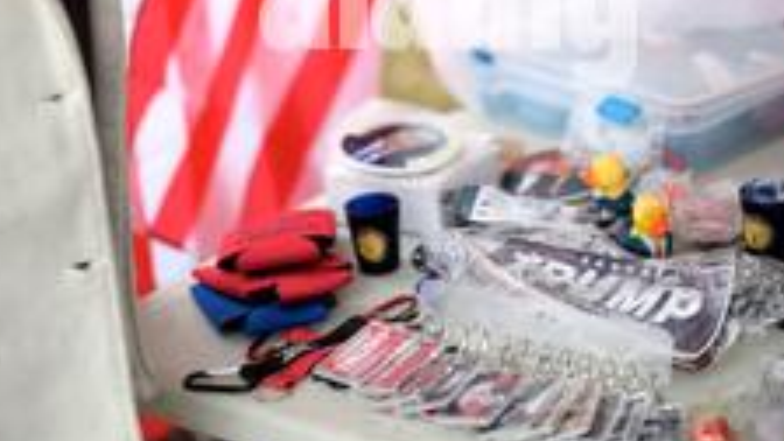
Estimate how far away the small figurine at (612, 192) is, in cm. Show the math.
Edge pixels: (598, 152), (624, 220)
Physical size ≈ 7.5 cm
Size in the image = sqrt((624 - 598)^2 + (220 - 152)^2) = 73 px
Focal length ≈ 1650 px
Distance = focal length * physical size / size in the image = 1650 * 7.5 / 73 = 169.5 cm
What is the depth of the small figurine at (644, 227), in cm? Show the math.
Edge pixels: (649, 190), (649, 256)
Physical size ≈ 6.4 cm
Size in the image = 256 - 190 = 66 px
Distance = focal length * physical size / size in the image = 1650 * 6.4 / 66 = 160.0 cm
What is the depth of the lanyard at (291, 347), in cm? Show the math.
Edge pixels: (193, 393), (416, 298)
Physical size ≈ 21.5 cm
Size in the image = sqrt((416 - 193)^2 + (393 - 298)^2) = 242 px
Distance = focal length * physical size / size in the image = 1650 * 21.5 / 242 = 146.6 cm
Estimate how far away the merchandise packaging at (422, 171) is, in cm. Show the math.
Edge pixels: (323, 171), (499, 171)
Physical size ≈ 18.9 cm
Size in the image = 499 - 323 = 176 px
Distance = focal length * physical size / size in the image = 1650 * 18.9 / 176 = 177.2 cm
